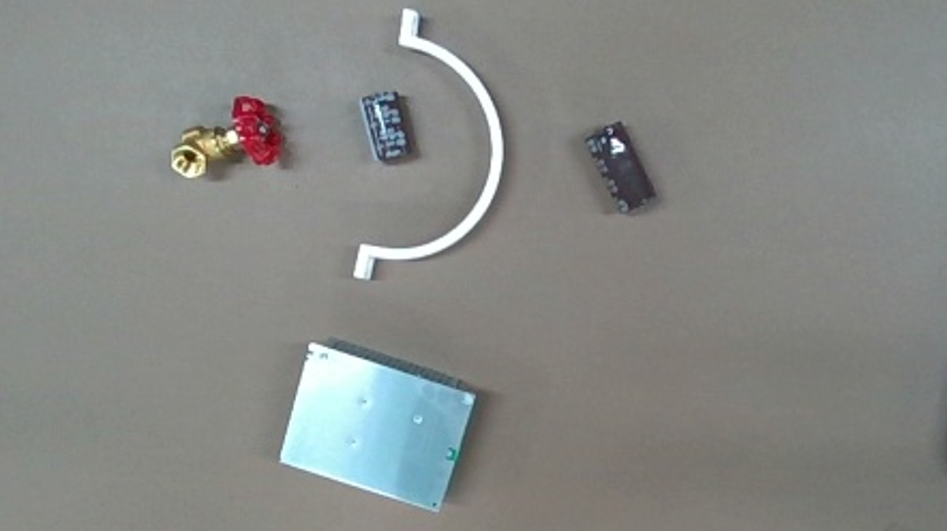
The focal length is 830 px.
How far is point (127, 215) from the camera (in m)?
0.650
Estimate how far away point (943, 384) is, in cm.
63.6
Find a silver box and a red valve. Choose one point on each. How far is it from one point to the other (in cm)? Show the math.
Silver box: pixel (378, 422), depth: about 63.1 cm
Red valve: pixel (256, 123), depth: about 59.1 cm
Offset in the image plane: about 23.3 cm
Depth offset = 63.1 - 59.1 = 4.0 cm
Straight-line distance = sqrt(offset in the image plane^2 + depth offset^2) = sqrt(23.3^2 + 4.0^2) = 23.6 cm
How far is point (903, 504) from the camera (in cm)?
65.3
